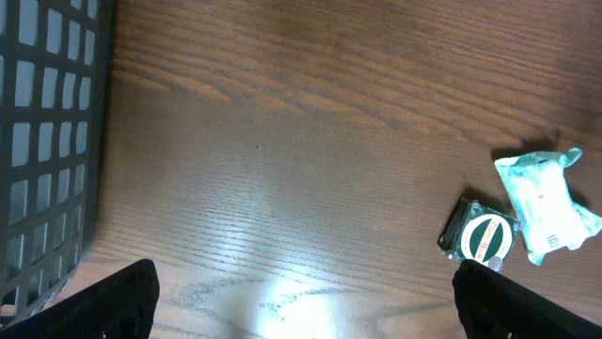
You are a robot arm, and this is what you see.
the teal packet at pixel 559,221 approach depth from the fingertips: 18.3 centimetres
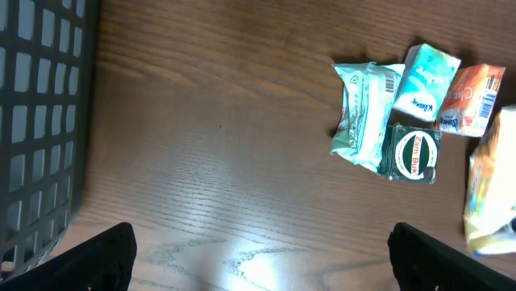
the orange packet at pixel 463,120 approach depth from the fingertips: 19.2 centimetres
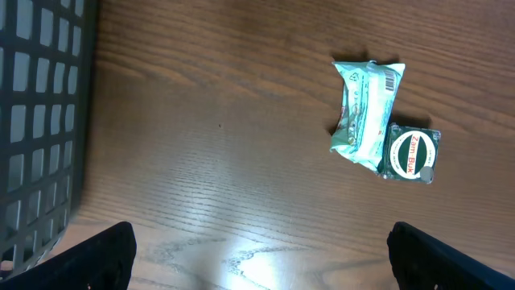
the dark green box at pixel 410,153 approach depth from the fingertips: 19.6 centimetres
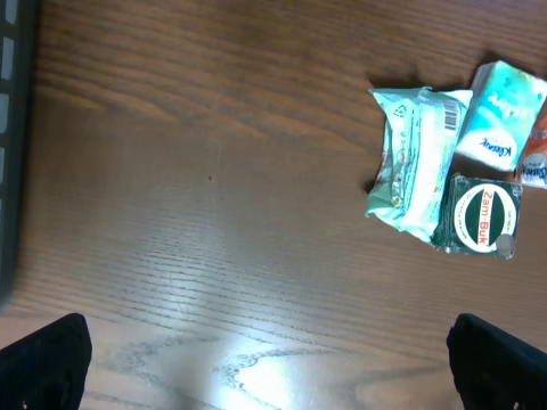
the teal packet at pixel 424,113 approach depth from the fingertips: 21.1 centimetres
